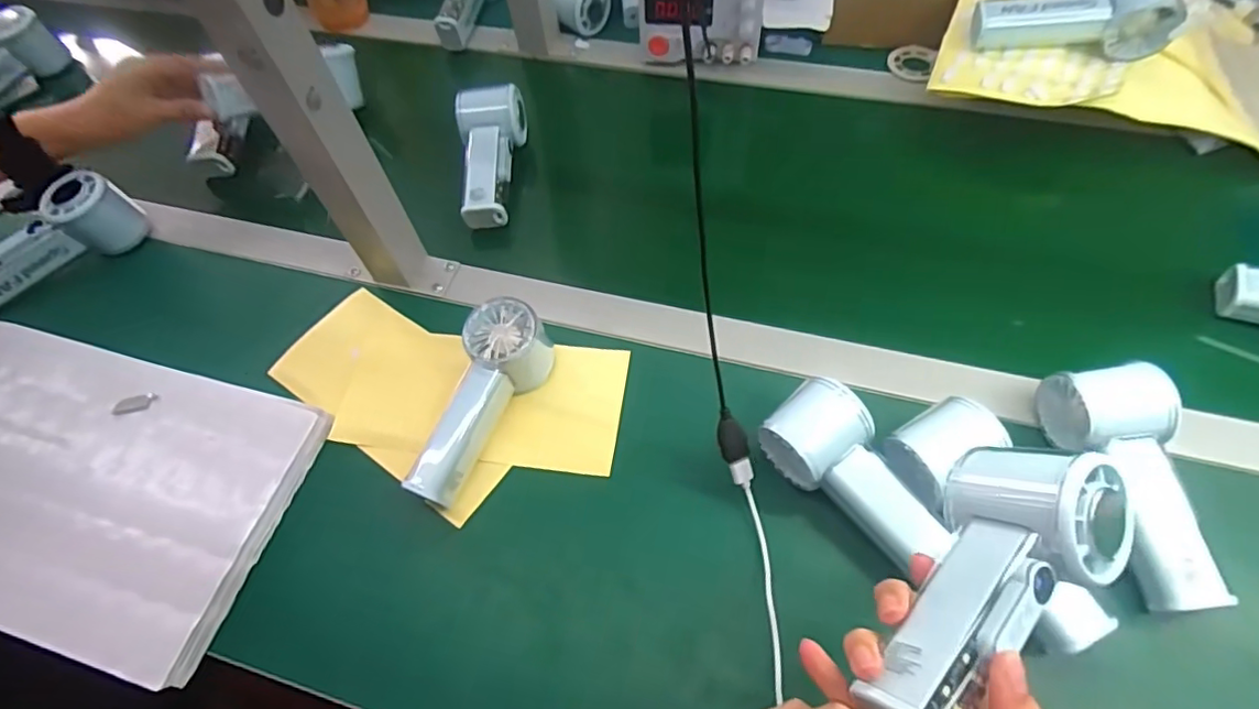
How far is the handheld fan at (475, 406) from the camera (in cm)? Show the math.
Opposite edges: (529, 305), (430, 503)
Physical size ≈ 16.3 cm
Size in pixels = √((529 - 430)² + (503 - 305)²) = 221 px
Focal length ≈ 620 px
Distance = focal length × physical size / size in pixels = 620 × 16.3 / 221 = 45.7 cm
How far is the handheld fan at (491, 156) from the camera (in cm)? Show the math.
Opposite edges: (489, 87), (497, 228)
Physical size ≈ 13.6 cm
Size in pixels = √((497 - 489)² + (228 - 87)²) = 141 px
Distance = focal length × physical size / size in pixels = 620 × 13.6 / 141 = 59.8 cm
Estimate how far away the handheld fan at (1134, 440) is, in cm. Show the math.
Opposite edges: (1098, 368), (1166, 611)
Physical size ≈ 15.8 cm
Size in pixels = √((1166 - 1098)² + (611 - 368)²) = 252 px
Distance = focal length × physical size / size in pixels = 620 × 15.8 / 252 = 38.9 cm
